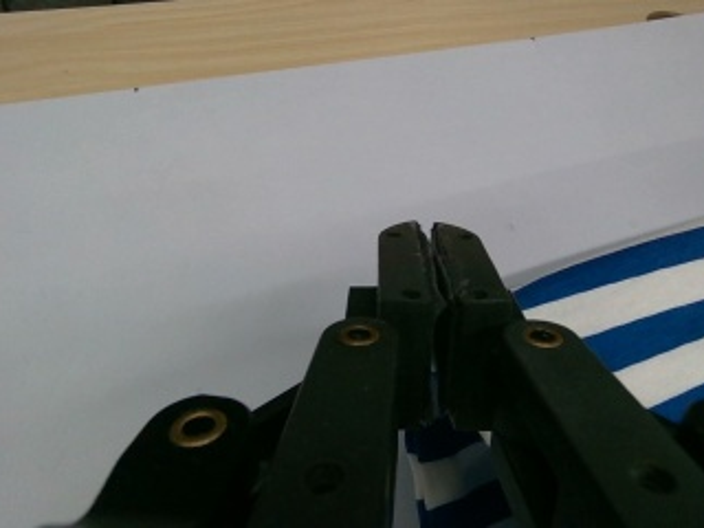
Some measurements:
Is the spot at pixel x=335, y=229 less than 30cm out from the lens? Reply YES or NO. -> YES.
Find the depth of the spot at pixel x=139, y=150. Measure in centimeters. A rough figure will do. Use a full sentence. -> The spot at pixel x=139, y=150 sits 19cm from the camera.
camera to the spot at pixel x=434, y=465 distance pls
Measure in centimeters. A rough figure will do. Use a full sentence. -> From the lens, the spot at pixel x=434, y=465 is about 9cm away.
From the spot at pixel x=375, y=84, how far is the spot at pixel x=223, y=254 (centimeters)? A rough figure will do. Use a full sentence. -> The distance from the spot at pixel x=375, y=84 to the spot at pixel x=223, y=254 is 11cm.
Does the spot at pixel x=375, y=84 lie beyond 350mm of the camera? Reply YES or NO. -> NO.
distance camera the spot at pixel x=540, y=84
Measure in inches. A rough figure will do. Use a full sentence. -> The depth of the spot at pixel x=540, y=84 is 9in.
